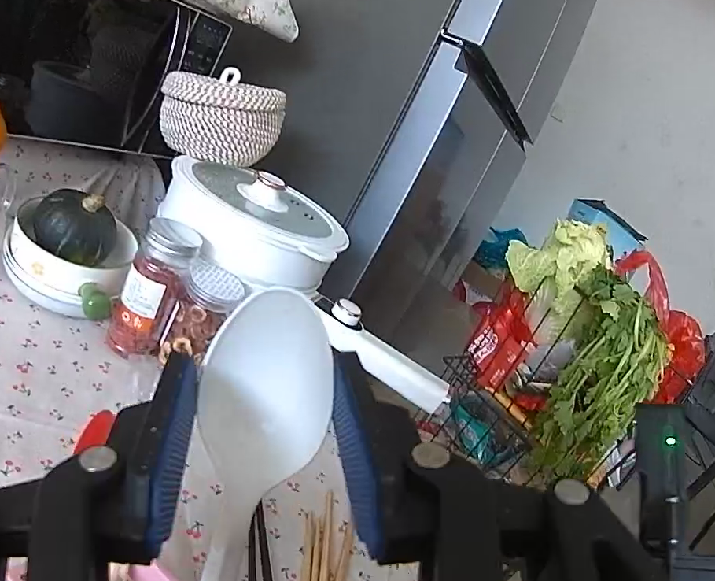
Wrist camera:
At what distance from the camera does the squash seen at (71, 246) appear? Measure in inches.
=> about 17.2 inches
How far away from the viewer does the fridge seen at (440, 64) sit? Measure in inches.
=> about 27.6 inches
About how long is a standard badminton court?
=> A standard badminton court is 13.4 metres long.
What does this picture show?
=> A gripper holds up a white spoon over a kitchen table with a patterned cloth, with cookware, jars and a basket of vegetables nearby.
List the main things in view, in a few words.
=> Spoon, lidded pot, jars, squash, woven basket, microwave, fridge, leafy vegetables
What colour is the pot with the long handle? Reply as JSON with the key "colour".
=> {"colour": "white"}
